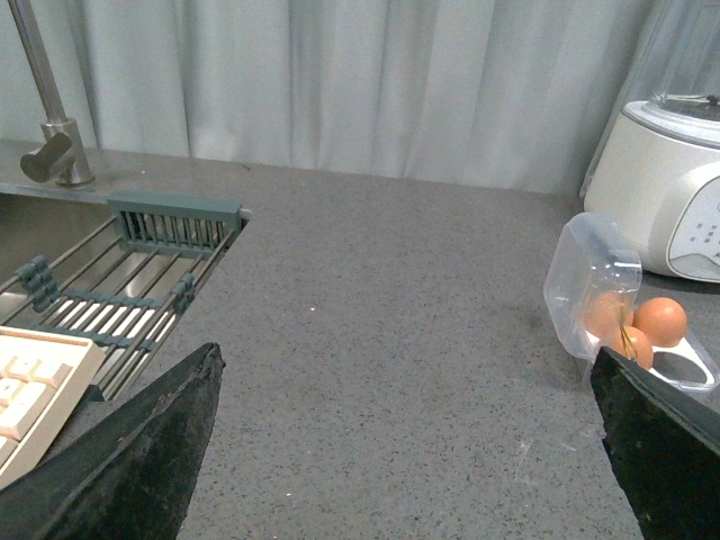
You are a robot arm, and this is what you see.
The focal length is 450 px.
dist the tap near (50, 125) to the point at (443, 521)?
Just about 68.7 cm.
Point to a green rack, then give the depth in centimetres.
(135, 264), 62.5 cm
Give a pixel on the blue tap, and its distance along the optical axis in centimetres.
I don't see a blue tap.
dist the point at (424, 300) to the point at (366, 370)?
I get 12.1 cm.
